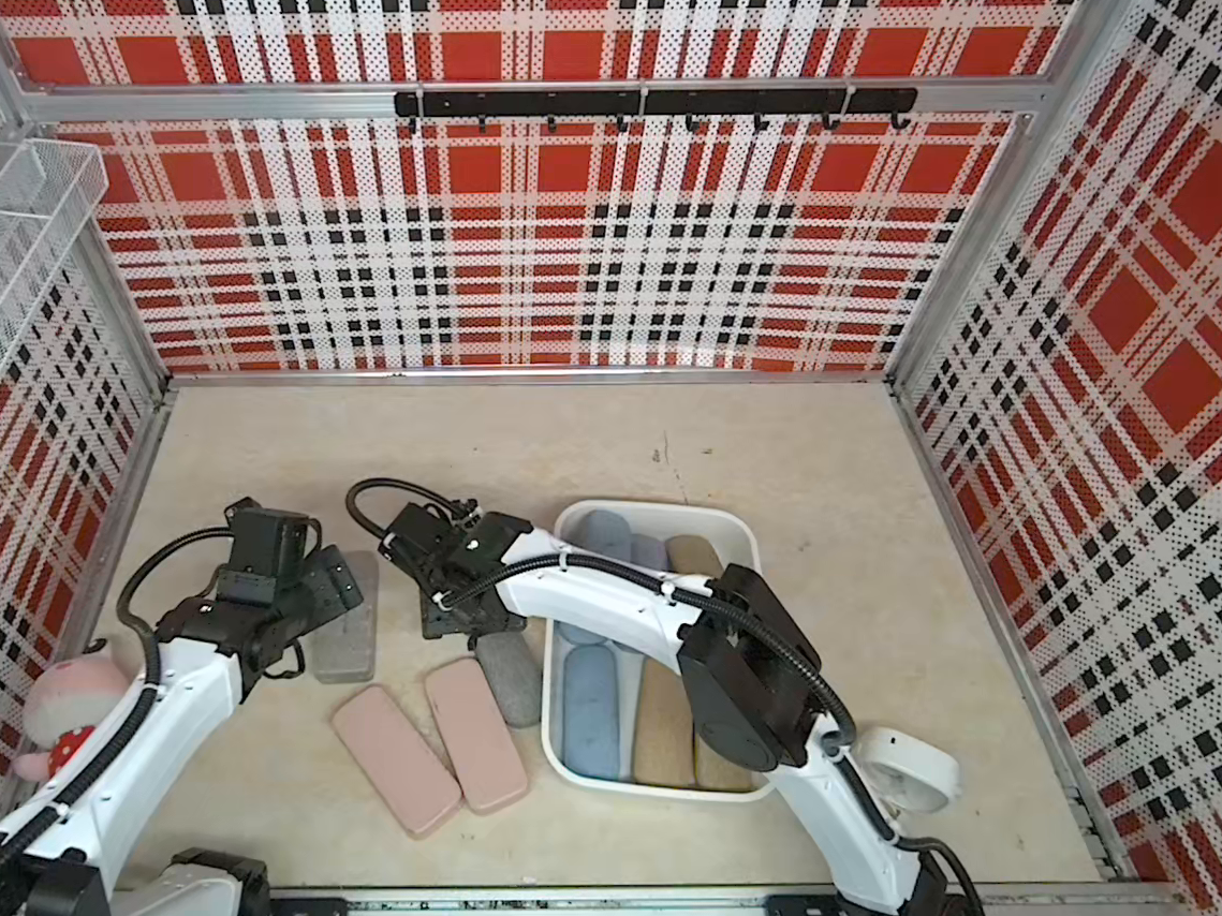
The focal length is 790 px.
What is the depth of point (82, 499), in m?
1.085
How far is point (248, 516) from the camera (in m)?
0.658
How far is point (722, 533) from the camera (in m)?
0.992
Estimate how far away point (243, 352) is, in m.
1.257
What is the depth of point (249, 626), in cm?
59.6
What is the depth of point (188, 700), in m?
0.529
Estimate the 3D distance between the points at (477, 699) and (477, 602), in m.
0.252
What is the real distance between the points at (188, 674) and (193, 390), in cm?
77.8
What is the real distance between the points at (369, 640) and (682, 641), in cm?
48.1
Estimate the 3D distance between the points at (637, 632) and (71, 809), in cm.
37.6
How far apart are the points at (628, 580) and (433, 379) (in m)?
0.778
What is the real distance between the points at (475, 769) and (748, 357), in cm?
78.1
